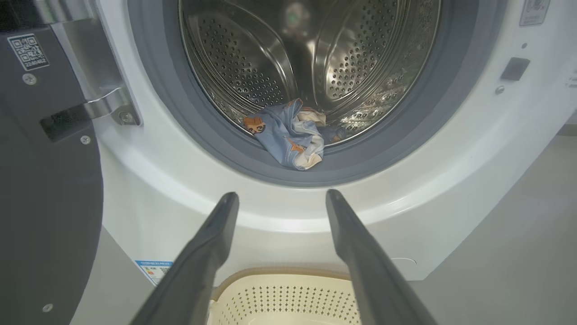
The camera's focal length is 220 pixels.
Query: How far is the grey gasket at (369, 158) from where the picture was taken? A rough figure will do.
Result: 11 in
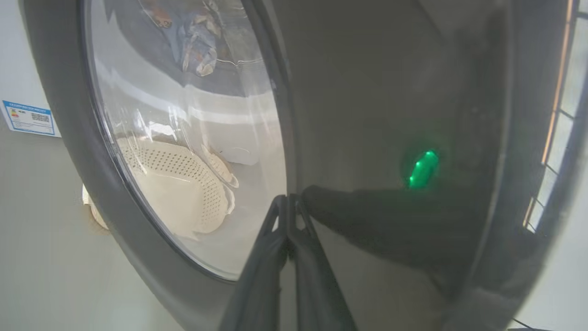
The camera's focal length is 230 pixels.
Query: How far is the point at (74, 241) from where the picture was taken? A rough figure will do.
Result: 18 in
